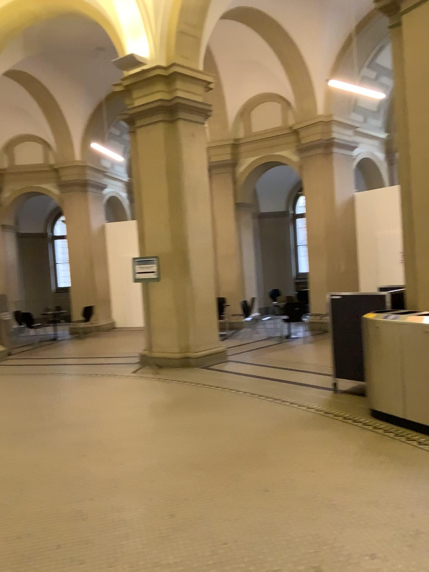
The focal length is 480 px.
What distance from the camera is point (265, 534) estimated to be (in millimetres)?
2748

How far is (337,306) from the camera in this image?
4957 mm

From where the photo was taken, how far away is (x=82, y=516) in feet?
10.1

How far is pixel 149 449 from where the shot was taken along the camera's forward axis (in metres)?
4.14

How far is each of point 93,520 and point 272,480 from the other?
124 cm

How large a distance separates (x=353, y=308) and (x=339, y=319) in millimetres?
204

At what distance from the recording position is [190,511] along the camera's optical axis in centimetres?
305

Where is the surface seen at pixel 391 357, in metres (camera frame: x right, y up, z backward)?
(1.57, -0.65, -4.26)

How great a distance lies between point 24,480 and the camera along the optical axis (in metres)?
3.69

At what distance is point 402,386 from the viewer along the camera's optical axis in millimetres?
4242

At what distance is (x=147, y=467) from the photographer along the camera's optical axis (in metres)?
3.77

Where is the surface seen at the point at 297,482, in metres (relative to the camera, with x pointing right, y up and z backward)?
(0.57, -1.39, -3.34)

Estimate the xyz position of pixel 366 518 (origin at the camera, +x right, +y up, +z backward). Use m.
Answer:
(0.90, -1.39, -2.84)

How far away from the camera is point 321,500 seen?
121 inches
